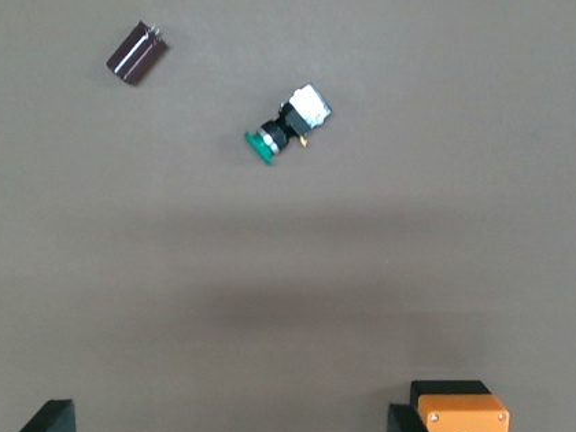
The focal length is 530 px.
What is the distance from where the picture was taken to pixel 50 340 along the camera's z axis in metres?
0.54

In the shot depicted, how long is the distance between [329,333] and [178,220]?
0.19m

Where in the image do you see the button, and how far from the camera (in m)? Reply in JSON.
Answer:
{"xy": [288, 124], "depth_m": 0.485}

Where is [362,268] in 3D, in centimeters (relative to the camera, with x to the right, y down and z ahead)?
(7.5, 5.2, 53.5)

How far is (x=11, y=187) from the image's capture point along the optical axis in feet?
1.68

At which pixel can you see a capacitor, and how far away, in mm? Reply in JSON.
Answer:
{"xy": [137, 54], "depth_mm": 472}

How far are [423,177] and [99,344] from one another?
0.37 meters

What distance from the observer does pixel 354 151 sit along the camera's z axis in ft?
1.69

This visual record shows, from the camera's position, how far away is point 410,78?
0.51 metres

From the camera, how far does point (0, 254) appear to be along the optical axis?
52.2 centimetres

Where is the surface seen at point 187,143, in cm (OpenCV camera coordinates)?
(-9.7, -7.0, 50.9)

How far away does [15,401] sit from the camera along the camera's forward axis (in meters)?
0.55

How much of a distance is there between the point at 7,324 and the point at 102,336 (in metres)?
0.10

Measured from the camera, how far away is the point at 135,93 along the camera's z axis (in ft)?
1.64

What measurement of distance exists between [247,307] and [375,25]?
0.30 meters

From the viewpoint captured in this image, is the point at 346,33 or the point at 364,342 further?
the point at 364,342

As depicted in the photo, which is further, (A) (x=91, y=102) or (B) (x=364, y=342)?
(B) (x=364, y=342)

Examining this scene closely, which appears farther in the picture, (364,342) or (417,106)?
(364,342)

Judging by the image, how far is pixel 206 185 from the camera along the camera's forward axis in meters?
0.52
